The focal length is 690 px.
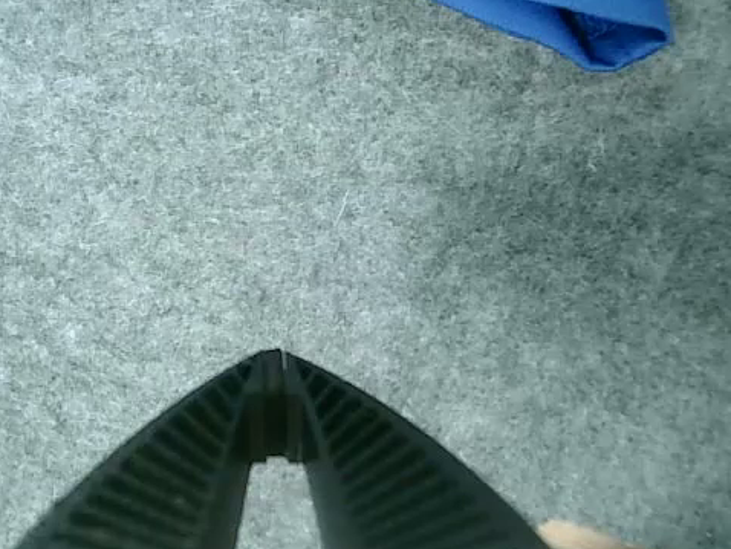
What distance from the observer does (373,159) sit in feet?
0.619

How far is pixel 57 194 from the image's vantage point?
8.01 inches

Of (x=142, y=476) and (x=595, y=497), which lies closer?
(x=142, y=476)

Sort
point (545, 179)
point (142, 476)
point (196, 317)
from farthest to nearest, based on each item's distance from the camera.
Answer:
point (196, 317)
point (545, 179)
point (142, 476)

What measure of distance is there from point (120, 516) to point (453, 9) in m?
0.146

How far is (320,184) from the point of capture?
192mm

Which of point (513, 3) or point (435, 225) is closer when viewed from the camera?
point (513, 3)

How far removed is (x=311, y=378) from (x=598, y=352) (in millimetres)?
97

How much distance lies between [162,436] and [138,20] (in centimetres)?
13.4

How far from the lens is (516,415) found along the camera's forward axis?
0.195 meters

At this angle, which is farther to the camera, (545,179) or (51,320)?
(51,320)

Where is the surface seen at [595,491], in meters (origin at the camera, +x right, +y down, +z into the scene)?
(0.062, 0.059, 0.195)

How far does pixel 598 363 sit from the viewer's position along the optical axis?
0.190m

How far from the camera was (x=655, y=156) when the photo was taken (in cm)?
18.0

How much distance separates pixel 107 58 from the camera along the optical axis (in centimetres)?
19.4

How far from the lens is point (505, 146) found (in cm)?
18.4

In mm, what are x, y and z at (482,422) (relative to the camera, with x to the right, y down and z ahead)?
(32, 41, 196)

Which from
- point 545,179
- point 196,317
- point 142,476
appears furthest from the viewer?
point 196,317

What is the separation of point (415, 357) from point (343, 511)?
106 mm

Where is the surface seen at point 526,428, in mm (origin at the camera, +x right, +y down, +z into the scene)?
(44, 42, 195)

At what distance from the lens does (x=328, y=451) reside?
104 mm

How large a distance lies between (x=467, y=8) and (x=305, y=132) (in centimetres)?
5.4

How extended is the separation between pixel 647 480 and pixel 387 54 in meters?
0.134
